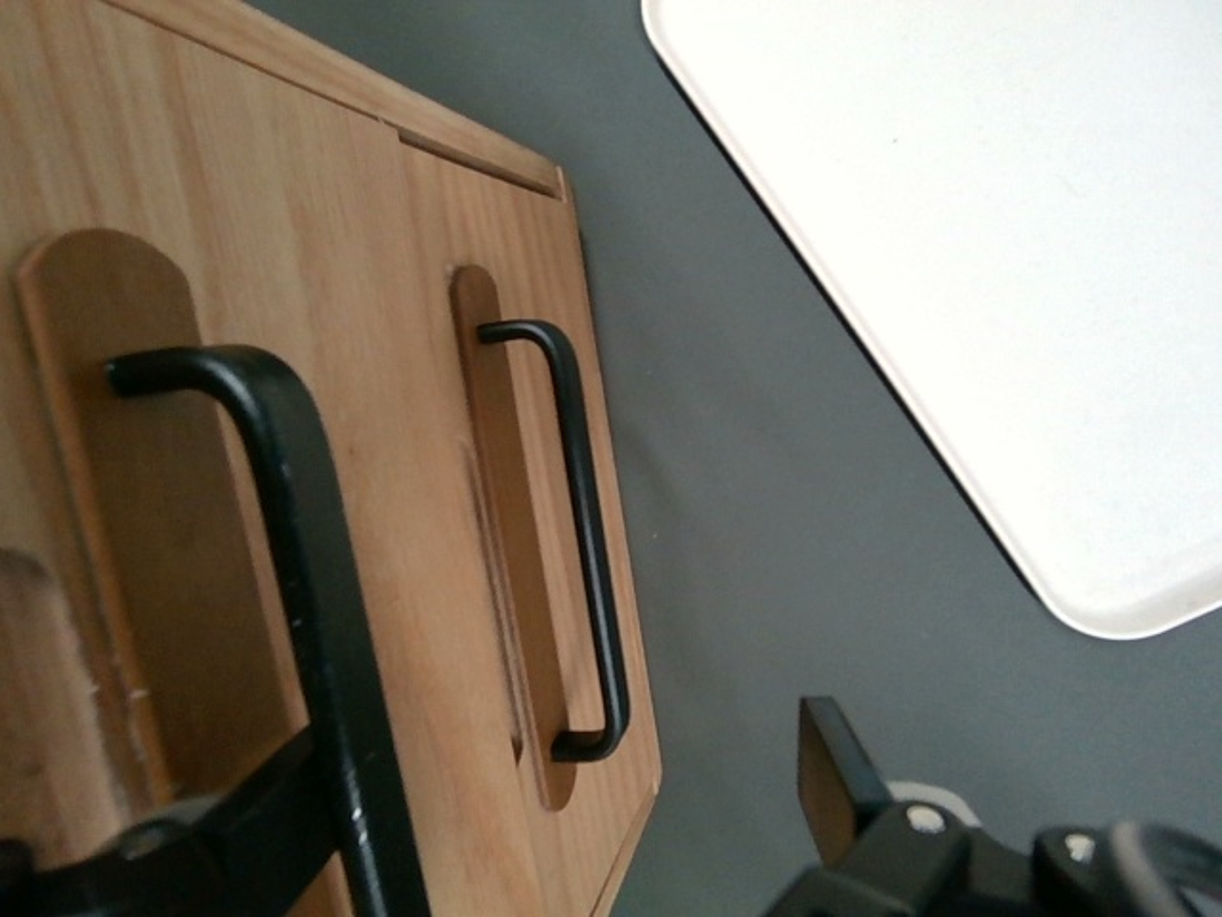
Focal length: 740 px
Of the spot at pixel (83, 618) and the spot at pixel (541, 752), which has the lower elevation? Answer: the spot at pixel (541, 752)
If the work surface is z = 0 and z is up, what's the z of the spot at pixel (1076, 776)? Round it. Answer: 0.00 m
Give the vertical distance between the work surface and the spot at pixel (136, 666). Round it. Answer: 0.29 m
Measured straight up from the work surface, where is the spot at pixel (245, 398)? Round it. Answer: 0.28 m
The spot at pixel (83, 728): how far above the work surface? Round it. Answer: 0.30 m
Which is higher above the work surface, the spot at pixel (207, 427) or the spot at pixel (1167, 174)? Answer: the spot at pixel (207, 427)
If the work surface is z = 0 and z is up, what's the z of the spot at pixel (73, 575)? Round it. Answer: 0.29 m
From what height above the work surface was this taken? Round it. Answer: 0.37 m
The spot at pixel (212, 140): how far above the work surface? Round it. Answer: 0.24 m
